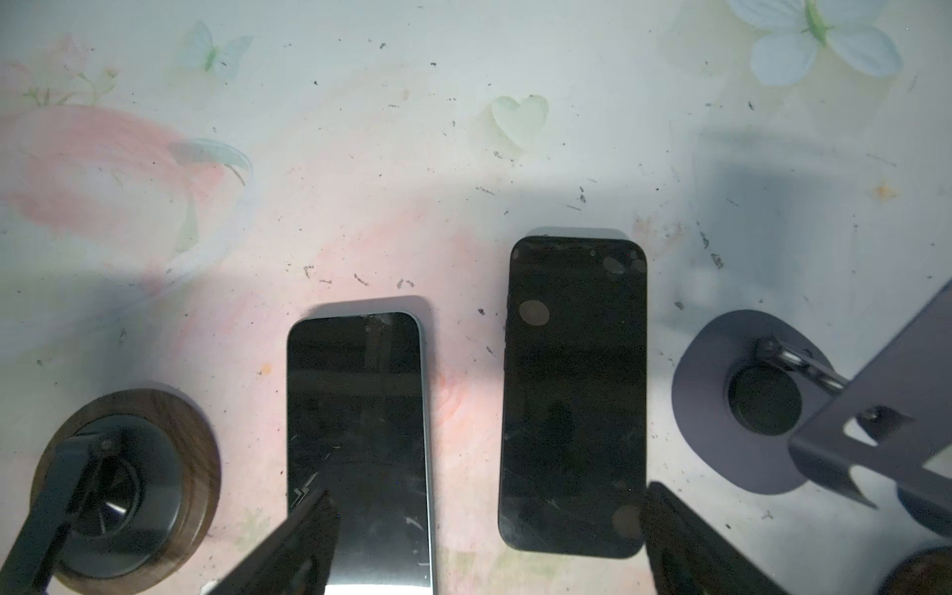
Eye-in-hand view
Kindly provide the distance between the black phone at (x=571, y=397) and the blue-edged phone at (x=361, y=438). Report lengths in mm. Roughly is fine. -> 109mm.
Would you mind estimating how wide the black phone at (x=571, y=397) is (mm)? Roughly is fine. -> 71mm.
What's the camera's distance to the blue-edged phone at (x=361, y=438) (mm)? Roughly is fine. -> 172mm.
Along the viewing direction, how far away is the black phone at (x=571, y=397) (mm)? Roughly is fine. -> 171mm.
